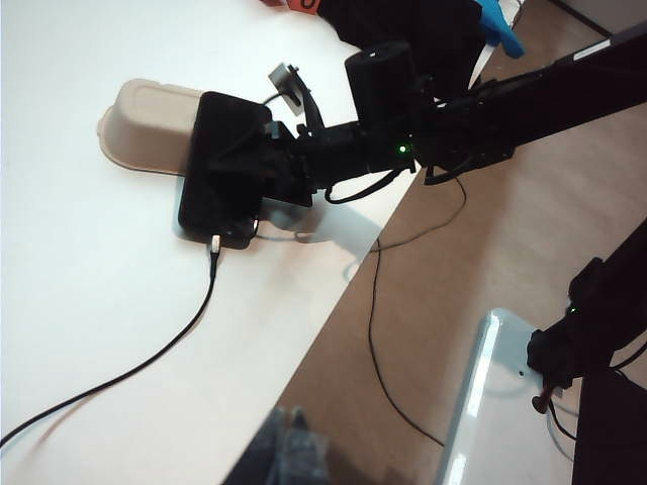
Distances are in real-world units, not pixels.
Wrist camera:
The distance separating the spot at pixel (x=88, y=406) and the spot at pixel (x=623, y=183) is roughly 3156 millimetres.
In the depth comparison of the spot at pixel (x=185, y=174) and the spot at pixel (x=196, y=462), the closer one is the spot at pixel (x=196, y=462).
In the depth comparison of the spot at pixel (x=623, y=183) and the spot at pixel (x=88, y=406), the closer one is the spot at pixel (x=88, y=406).
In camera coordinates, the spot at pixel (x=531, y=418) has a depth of 509 millimetres.
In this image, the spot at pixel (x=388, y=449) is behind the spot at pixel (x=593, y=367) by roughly 742 millimetres.
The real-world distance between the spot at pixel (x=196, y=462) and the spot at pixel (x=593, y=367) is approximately 415 millimetres.
